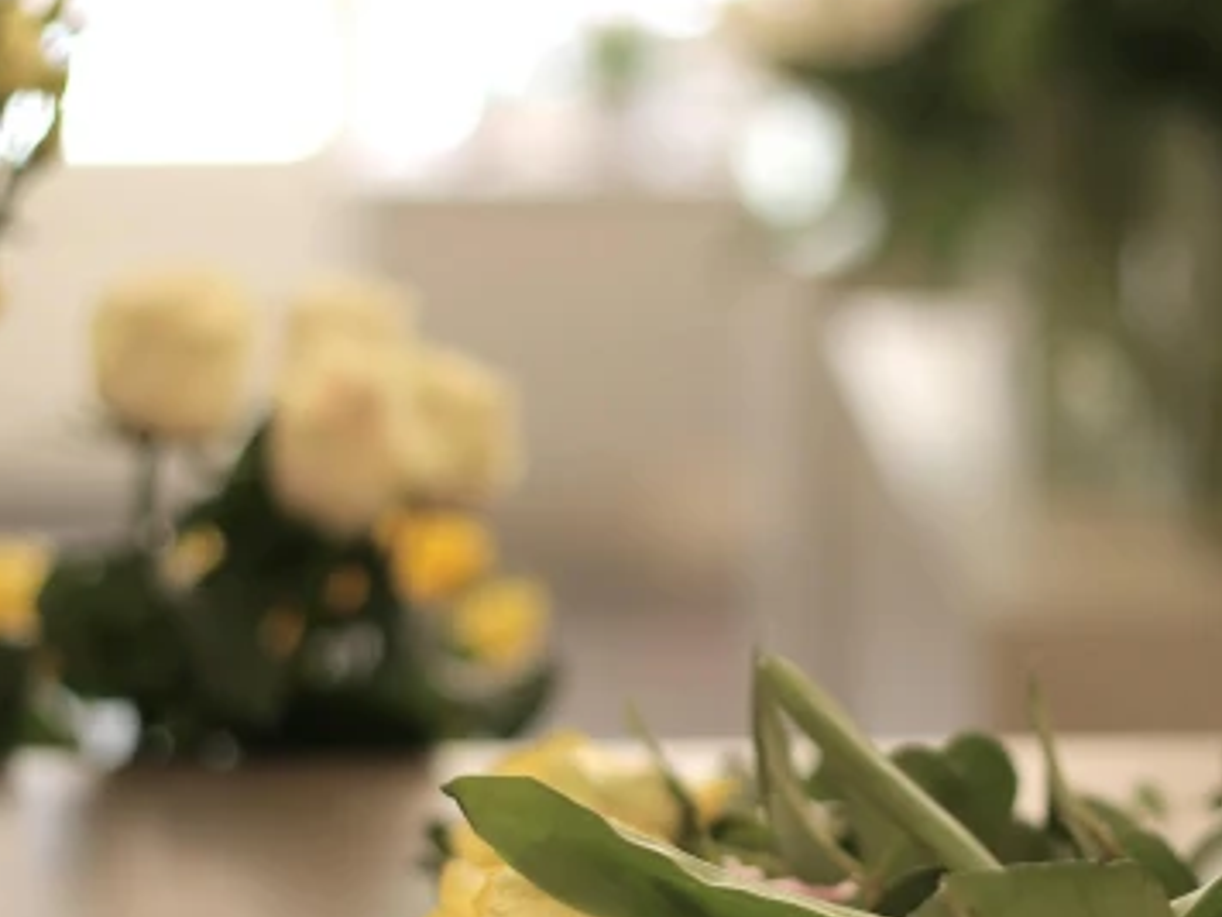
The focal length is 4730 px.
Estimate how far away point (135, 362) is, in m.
1.821
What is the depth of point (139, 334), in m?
1.821
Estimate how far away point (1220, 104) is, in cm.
317.5
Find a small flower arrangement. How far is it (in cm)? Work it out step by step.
Pixel: (300, 534)
Edges: (149, 276), (423, 746)
Apparent size = sqrt((423 - 149)^2 + (746 - 276)^2) = 544 px
Actual size: about 21.5 cm
Depth = focal length * actual size / apparent size = 4730 * 21.5 / 544 = 186.9 cm
